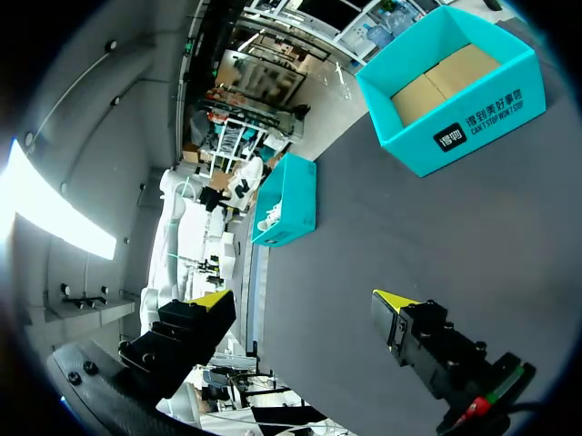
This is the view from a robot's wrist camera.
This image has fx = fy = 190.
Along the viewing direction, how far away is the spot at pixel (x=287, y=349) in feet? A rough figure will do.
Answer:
The depth is 2 ft.
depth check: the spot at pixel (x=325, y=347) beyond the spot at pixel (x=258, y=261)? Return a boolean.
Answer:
false
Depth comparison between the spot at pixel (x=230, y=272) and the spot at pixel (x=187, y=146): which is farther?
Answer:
The spot at pixel (x=187, y=146) lies farther out.
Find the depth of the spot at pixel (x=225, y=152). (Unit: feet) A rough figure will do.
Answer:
I'd estimate 12 ft.
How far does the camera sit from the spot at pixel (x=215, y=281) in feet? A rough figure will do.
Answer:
The depth is 12 ft.
